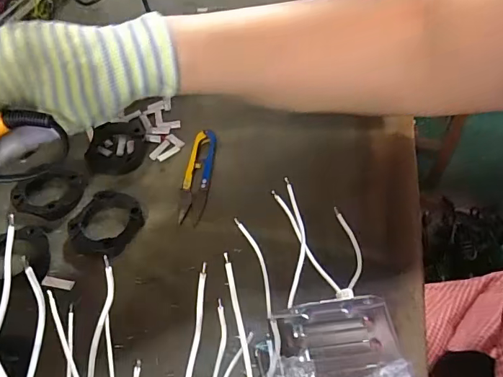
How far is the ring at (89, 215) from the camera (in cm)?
33.5
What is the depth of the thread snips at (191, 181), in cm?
35.8
